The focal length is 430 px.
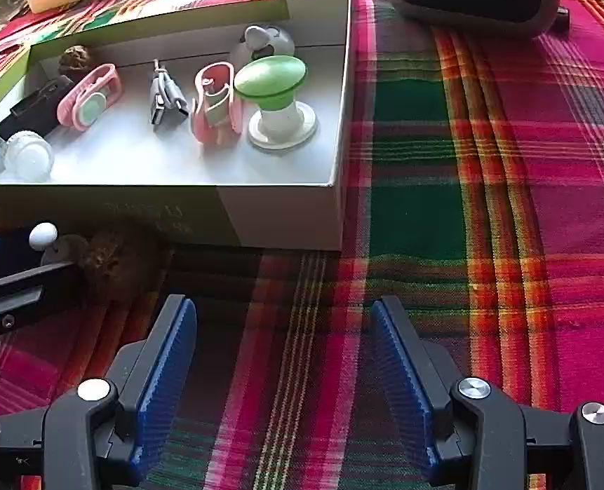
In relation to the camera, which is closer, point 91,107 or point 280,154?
point 280,154

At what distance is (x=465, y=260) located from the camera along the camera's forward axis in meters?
0.148

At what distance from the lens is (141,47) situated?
9.76 inches

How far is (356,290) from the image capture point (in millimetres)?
146

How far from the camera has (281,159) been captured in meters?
0.187

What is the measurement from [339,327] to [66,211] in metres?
0.120

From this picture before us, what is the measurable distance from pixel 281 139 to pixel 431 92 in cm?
8.2

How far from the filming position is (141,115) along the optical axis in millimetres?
225

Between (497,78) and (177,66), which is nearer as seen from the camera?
(497,78)

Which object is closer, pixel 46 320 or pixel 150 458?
pixel 150 458

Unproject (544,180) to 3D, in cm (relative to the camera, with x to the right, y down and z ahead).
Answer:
(10.3, -2.5, 16.1)

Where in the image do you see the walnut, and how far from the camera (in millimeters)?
(124, 259), 144 millimeters

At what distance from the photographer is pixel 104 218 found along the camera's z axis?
16.1 centimetres

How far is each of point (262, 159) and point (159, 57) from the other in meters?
0.130

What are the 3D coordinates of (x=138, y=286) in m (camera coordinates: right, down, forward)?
(-0.059, 0.016, 0.149)

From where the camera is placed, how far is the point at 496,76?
0.673 feet

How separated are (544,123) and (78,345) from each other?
8.98 inches

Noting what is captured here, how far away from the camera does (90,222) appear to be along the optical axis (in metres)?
0.166
